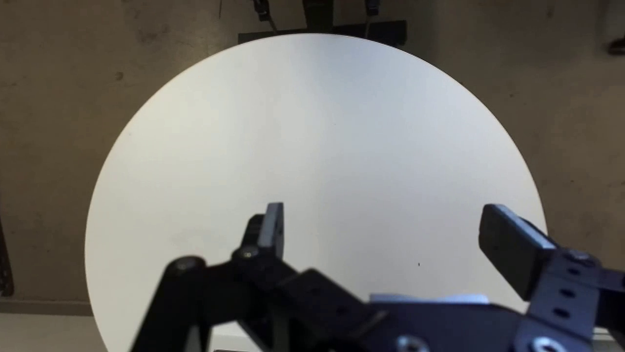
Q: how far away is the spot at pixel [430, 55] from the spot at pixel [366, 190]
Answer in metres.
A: 1.02 meters
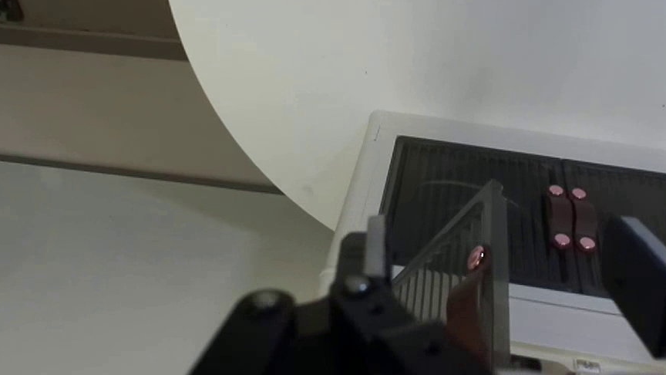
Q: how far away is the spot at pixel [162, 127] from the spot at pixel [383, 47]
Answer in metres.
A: 0.84 meters
